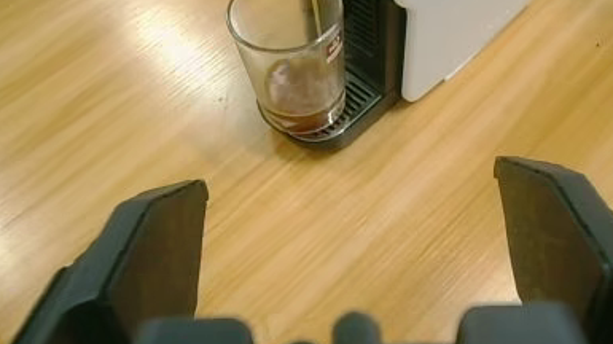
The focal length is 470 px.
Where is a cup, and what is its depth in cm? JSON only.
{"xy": [288, 34], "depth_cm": 34.3}
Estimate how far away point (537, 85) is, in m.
0.396
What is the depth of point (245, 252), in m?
0.335
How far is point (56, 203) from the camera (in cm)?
36.0
